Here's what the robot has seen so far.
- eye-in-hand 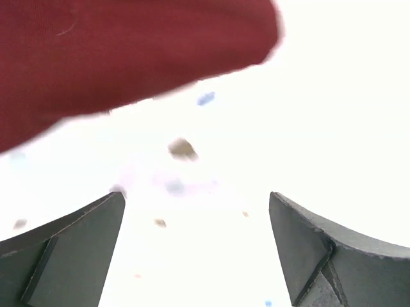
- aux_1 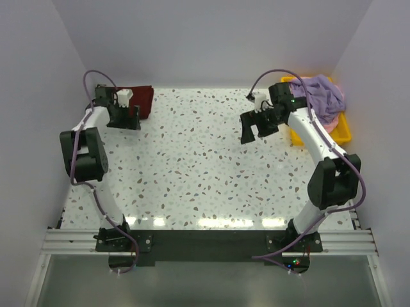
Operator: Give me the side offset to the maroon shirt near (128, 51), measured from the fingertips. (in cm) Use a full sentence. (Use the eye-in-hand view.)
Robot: The sideways correction needed to align the end effector with the maroon shirt near (128, 51) is 4.3 centimeters to the left.
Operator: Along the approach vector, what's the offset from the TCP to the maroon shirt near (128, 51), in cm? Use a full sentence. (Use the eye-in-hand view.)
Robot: For the fingertips to be even with the maroon shirt near (128, 51), the arm must advance 7.4 centimeters.
